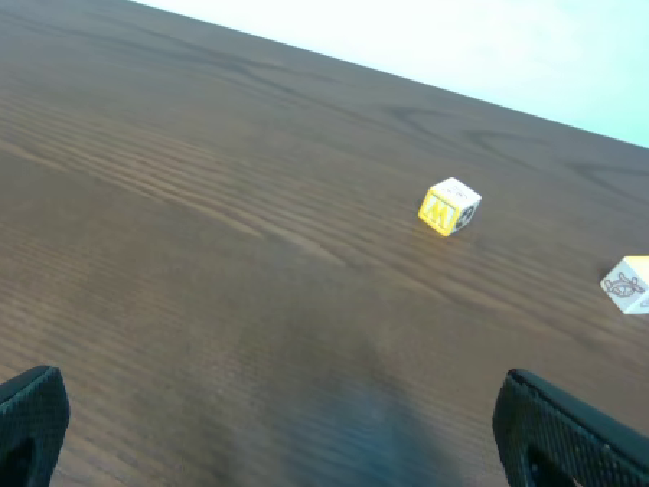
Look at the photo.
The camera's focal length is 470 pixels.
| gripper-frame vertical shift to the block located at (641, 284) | Down by 10.3 cm |
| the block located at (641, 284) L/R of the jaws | Right |
